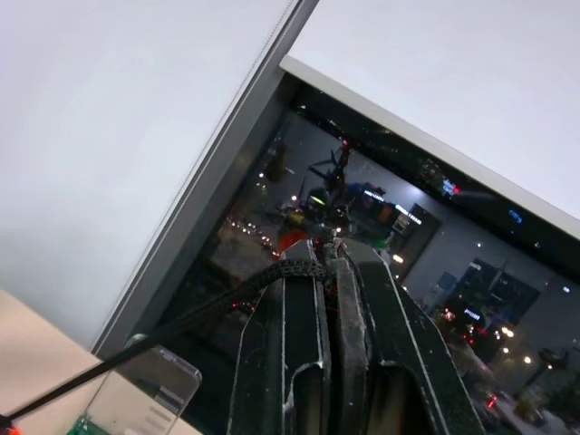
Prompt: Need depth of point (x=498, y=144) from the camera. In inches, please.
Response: 25.3 inches.

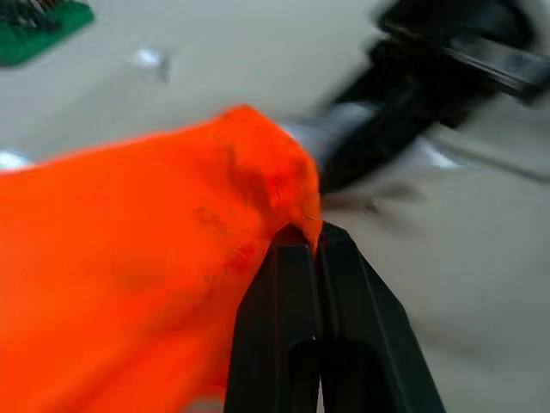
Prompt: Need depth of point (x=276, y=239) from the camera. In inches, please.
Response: 3.0 inches.

